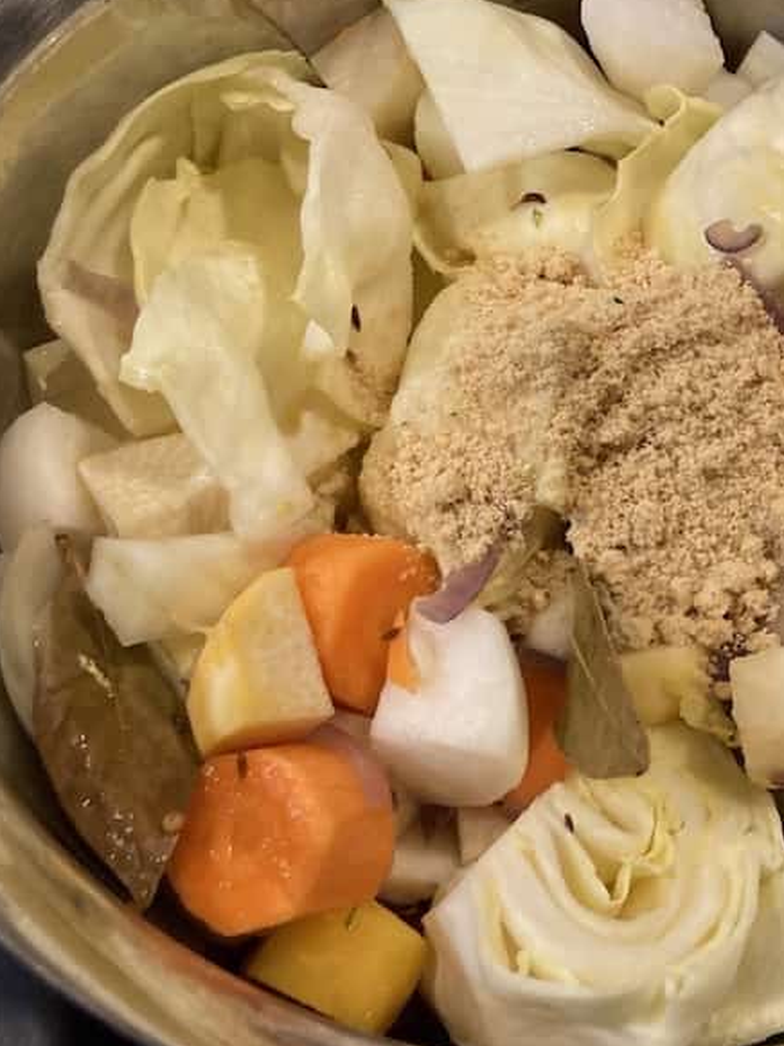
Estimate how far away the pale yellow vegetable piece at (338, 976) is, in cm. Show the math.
Endpoints: (267, 935), (405, 1007)
Physical size ≈ 2.3 cm
Size in the image = √((405 − 267)² + (1007 − 935)²) = 156 px
Focal length ≈ 1350 px
Depth = focal length × physical size / size in the image = 1350 × 2.3 / 156 = 19.9 cm
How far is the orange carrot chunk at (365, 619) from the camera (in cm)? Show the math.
Endpoints: (363, 534), (363, 714)
Physical size ≈ 2.9 cm
Size in the image = 714 − 534 = 180 px
Depth = focal length × physical size / size in the image = 1350 × 2.9 / 180 = 21.8 cm
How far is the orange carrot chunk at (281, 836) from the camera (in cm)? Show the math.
Endpoints: (174, 846), (394, 844)
Physical size ≈ 3.3 cm
Size in the image = √((394 − 174)² + (846 − 844)²) = 220 px
Depth = focal length × physical size / size in the image = 1350 × 3.3 / 220 = 20.2 cm
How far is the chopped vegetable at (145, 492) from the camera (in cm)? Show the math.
Endpoints: (83, 485), (219, 485)
Physical size ≈ 2.2 cm
Size in the image = 219 − 83 = 136 px
Depth = focal length × physical size / size in the image = 1350 × 2.2 / 136 = 21.8 cm
